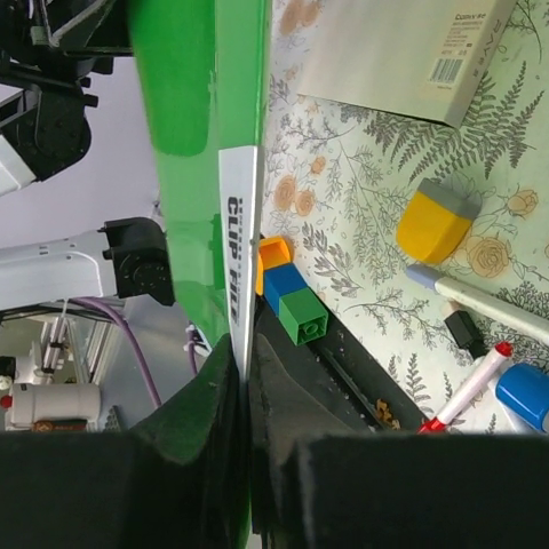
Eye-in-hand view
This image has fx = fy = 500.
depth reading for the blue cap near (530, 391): 27 cm.
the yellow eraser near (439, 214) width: 4 cm.
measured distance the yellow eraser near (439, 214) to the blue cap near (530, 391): 13 cm.
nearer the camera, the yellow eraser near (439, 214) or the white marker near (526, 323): The white marker.
